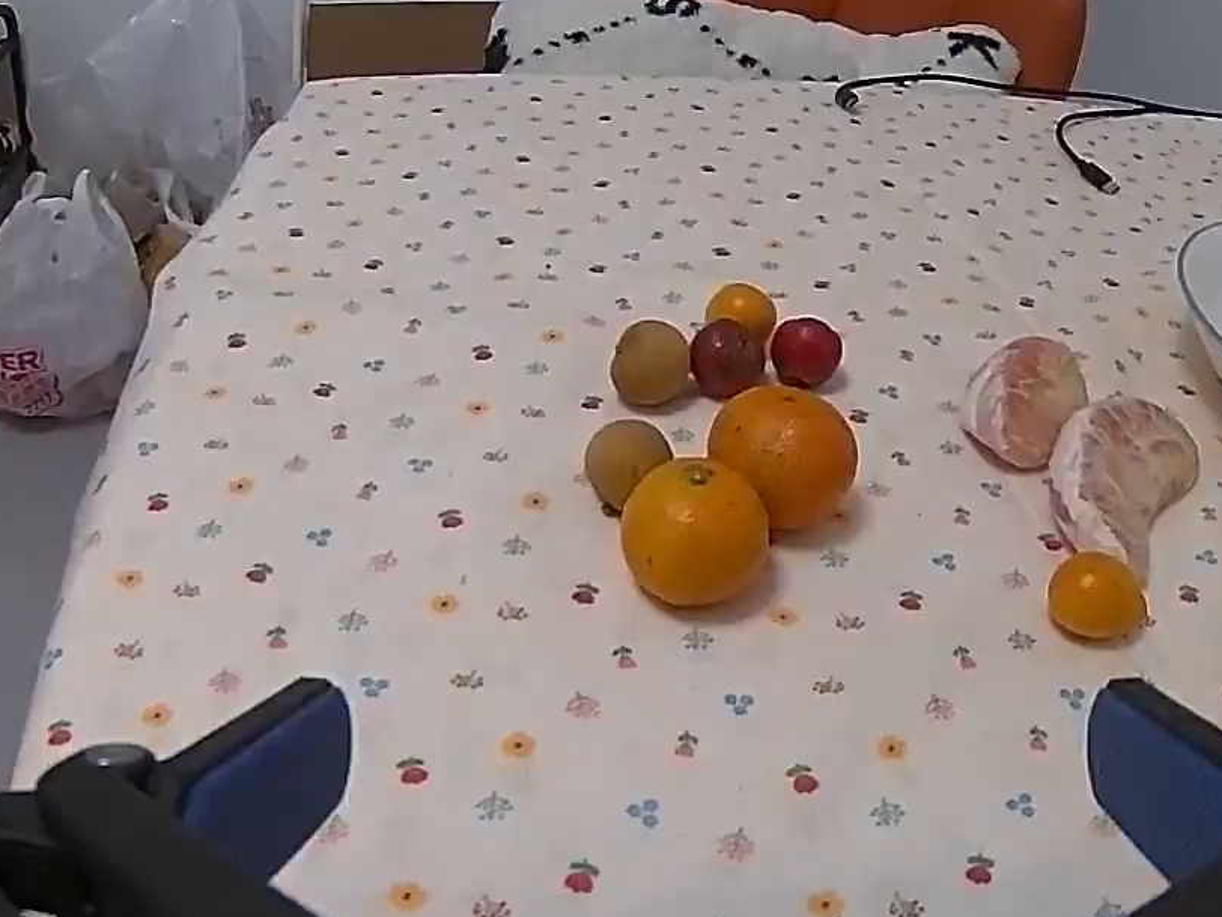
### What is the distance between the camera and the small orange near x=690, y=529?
28.3 centimeters

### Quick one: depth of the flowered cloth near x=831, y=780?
25.4 centimeters

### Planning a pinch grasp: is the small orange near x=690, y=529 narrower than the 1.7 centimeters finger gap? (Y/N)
N

